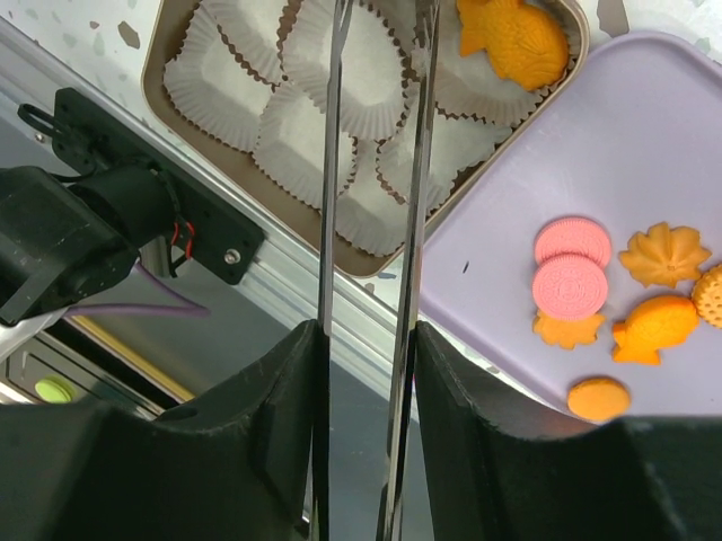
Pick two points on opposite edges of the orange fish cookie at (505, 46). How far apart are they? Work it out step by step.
Physical size ≈ 5.5 cm
Edge pixels: (459, 46), (568, 46)
Size in pixels = 568 - 459 = 109 px
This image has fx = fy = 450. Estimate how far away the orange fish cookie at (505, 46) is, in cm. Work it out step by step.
Depth = focal length × physical size / size in pixels = 450 × 5.5 / 109 = 22.7 cm
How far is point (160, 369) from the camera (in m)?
0.523
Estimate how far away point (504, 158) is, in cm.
26.6
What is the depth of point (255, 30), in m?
0.271
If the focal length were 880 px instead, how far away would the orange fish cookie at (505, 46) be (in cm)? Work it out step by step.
Depth = focal length × physical size / size in pixels = 880 × 5.5 / 109 = 44.4 cm
